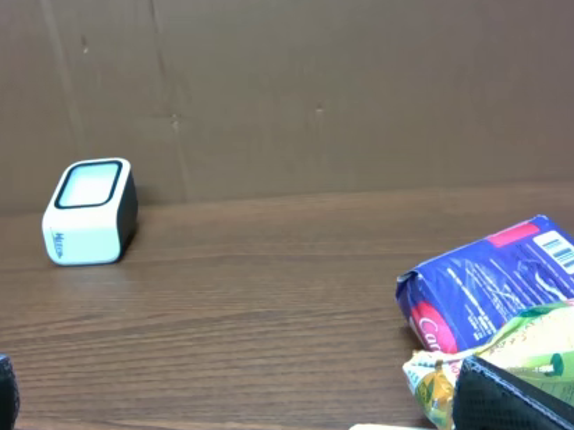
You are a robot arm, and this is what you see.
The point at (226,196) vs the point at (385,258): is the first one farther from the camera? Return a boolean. true
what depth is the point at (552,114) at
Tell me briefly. The camera is 23.3 inches from the point at (552,114).
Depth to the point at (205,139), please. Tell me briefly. 24.2 inches.
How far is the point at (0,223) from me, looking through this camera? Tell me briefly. Looks like 24.5 inches.
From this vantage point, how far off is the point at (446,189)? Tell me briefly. Roughly 24.2 inches.
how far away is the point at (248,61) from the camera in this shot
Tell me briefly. I'd estimate 22.5 inches.
